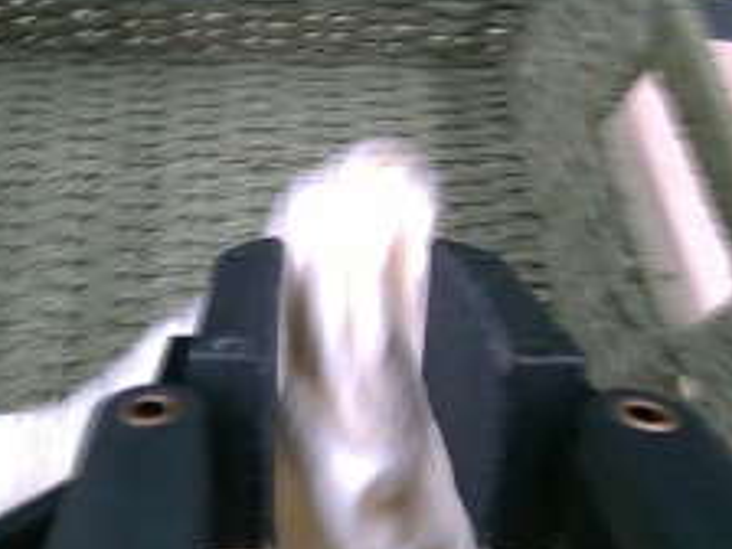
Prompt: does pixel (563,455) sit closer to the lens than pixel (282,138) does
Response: Yes.

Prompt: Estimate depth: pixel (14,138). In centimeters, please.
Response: 27.5 cm.

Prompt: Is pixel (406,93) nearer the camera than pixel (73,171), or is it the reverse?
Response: Pixel (73,171).

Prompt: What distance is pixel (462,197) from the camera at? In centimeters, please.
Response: 30.6 cm.

